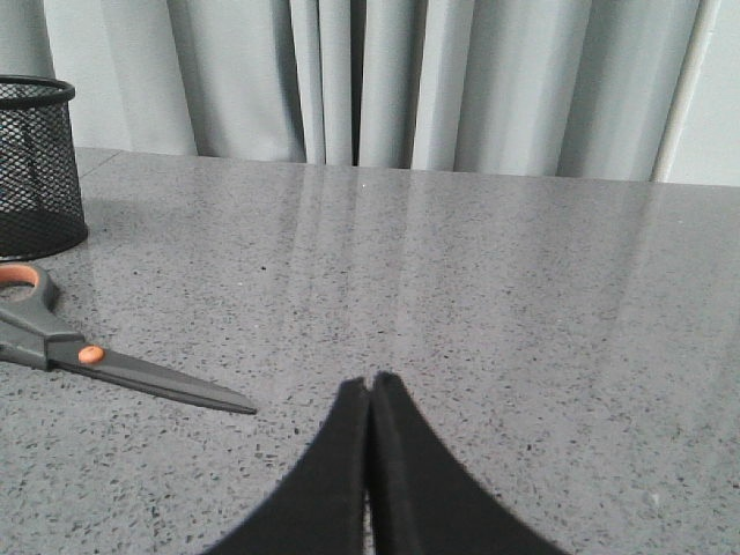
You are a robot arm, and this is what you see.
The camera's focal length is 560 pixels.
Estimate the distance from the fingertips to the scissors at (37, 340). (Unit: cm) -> 20.8 cm
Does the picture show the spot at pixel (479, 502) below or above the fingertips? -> below
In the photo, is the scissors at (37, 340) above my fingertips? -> yes
